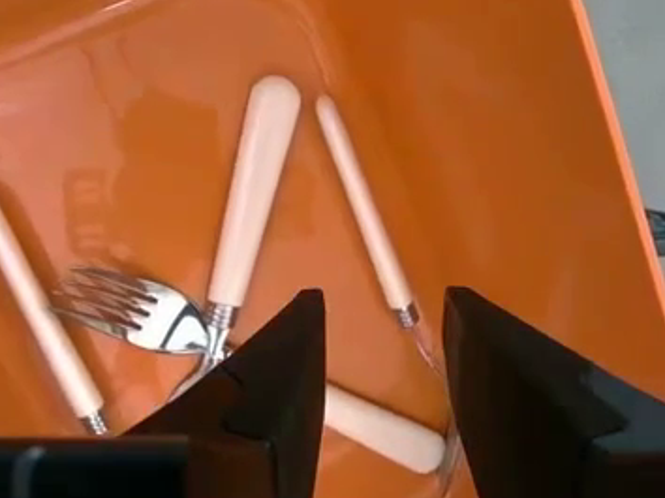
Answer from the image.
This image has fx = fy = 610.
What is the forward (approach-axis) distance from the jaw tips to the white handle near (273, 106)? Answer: 0.127 metres
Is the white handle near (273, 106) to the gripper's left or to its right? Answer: left
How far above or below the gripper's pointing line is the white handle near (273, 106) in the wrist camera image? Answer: up: 0.010 metres
